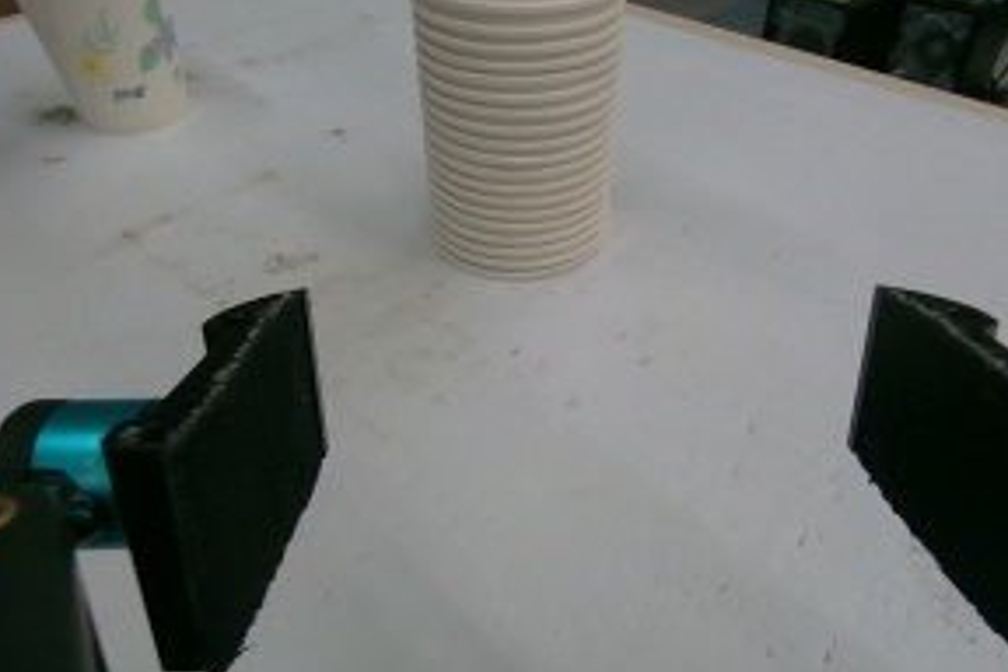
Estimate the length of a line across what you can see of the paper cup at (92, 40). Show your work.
Real span ≈ 5.9 cm
Endpoints: (46, 49), (174, 25)
Span in the image = √((174 - 46)² + (49 - 25)²) = 130 px
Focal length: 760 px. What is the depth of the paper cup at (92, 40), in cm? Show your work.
Depth = focal length · real span / span in the image = 760 · 5.9 / 130 = 34.5 cm
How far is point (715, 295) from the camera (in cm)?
28.6
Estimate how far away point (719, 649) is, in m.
0.18
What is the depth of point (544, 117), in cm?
25.3
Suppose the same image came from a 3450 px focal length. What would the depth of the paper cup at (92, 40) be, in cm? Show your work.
Depth = focal length · real span / span in the image = 3450 · 5.9 / 130 = 156.6 cm
